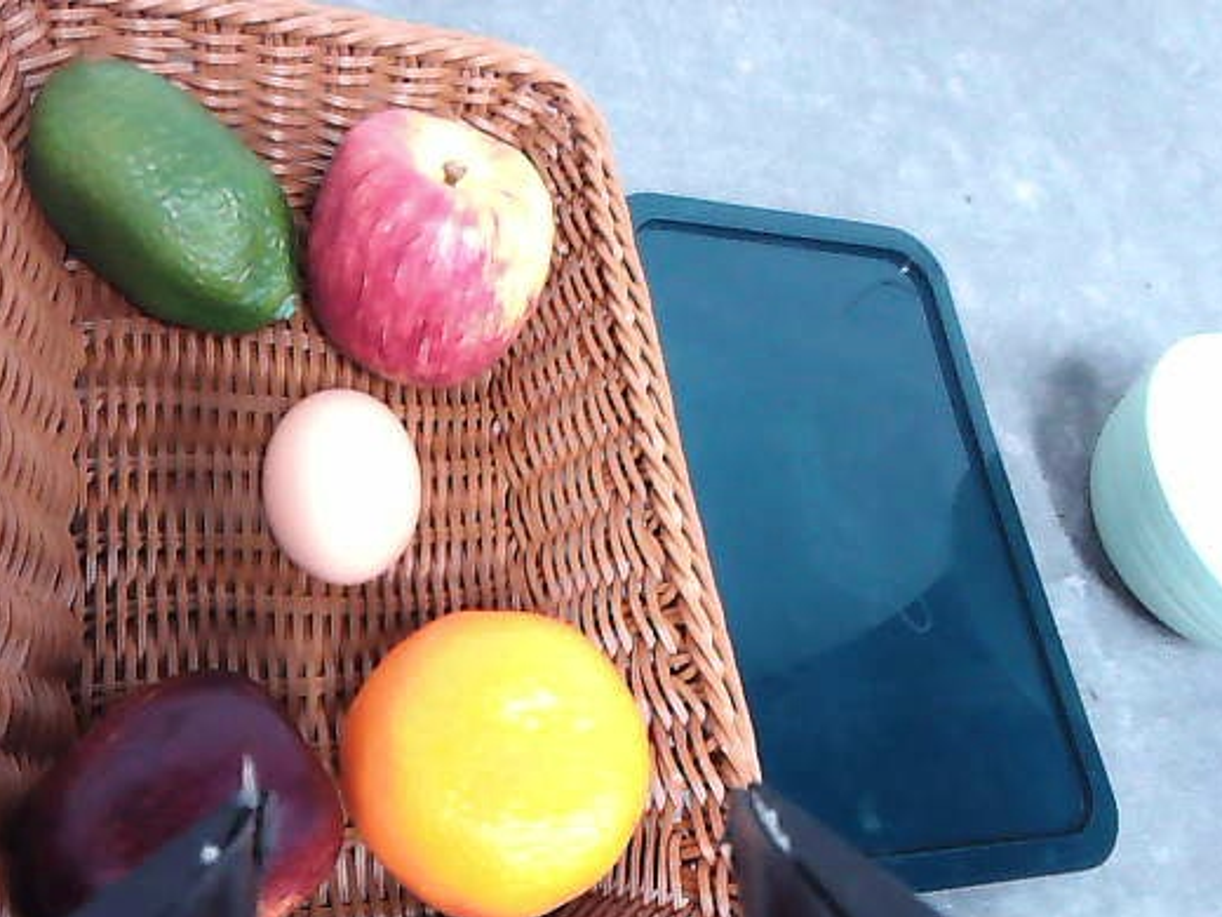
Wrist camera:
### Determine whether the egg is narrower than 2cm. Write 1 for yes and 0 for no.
0

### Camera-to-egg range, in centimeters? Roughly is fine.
28

